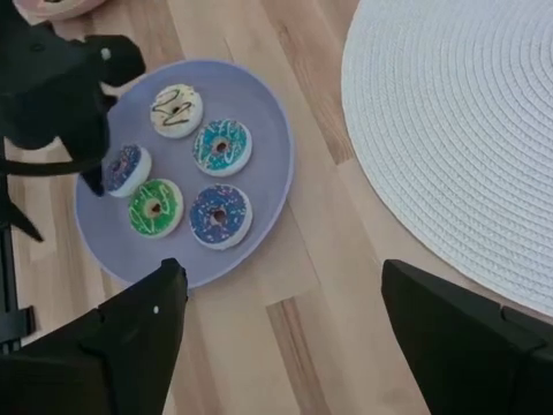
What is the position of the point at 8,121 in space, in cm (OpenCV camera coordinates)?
(-11.8, -3.8, 15.7)

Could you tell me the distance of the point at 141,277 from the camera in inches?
11.08

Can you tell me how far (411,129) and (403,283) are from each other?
206mm

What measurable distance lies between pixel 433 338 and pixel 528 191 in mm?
206

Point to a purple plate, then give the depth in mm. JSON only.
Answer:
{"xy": [272, 150], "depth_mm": 294}

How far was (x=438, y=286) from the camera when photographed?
0.293 feet

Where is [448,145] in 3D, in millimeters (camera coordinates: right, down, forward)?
(118, -43, 267)

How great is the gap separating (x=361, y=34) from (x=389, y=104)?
7.0cm

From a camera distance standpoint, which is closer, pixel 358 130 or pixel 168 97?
pixel 358 130

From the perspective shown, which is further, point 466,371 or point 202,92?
point 202,92

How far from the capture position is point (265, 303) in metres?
0.27

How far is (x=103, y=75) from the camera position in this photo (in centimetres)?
18.1

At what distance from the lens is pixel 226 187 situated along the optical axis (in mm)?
284

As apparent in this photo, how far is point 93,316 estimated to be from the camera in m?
0.07

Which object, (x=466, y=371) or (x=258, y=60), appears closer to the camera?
(x=466, y=371)

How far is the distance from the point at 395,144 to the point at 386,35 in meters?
0.10

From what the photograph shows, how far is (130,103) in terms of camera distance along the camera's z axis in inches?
13.13

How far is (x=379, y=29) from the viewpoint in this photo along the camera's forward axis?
0.31 meters
